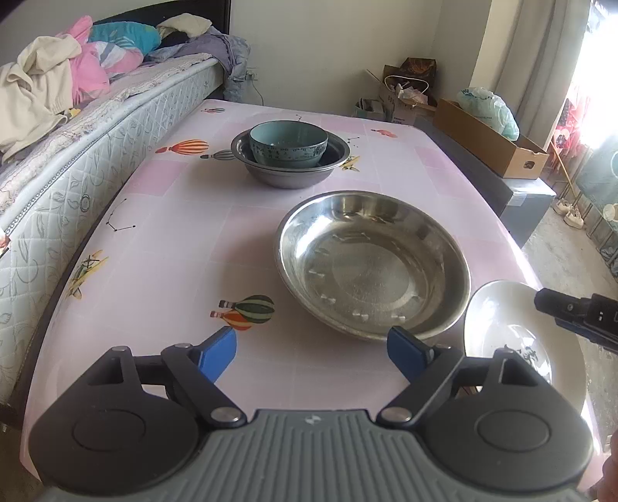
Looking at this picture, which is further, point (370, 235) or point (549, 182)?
point (549, 182)

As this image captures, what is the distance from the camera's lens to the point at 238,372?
21.4 cm

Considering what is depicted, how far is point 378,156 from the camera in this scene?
0.51 m

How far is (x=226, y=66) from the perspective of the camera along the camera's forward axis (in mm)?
1246

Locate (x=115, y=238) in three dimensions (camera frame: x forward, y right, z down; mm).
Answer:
(287, -236, -30)

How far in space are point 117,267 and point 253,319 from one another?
165 millimetres

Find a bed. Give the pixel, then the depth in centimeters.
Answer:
[97,128], 50.9 centimeters

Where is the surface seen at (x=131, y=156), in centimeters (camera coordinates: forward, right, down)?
(72.3, -55.7, -33.0)

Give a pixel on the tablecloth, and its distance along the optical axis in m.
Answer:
[174,239], 0.300 m

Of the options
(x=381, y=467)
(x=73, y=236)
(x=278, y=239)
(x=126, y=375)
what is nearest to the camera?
(x=381, y=467)

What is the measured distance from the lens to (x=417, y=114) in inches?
54.31

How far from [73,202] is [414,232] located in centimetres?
70.2

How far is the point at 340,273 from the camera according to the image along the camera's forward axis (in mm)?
295

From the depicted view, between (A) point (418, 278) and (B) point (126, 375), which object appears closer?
(B) point (126, 375)

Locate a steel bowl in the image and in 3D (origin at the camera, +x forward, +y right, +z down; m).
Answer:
[290, 176], at (0.350, -0.027, -0.109)

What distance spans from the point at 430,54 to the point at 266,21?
3.529 ft

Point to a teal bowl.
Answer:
(288,145)

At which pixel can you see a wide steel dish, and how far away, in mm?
[371, 267], 306 mm

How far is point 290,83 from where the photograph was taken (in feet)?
5.39

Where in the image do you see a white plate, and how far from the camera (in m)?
[498,321], 0.260 m

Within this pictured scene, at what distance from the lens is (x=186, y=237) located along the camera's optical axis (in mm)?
305

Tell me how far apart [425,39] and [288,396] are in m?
2.07

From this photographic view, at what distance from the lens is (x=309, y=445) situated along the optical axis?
0.167 feet
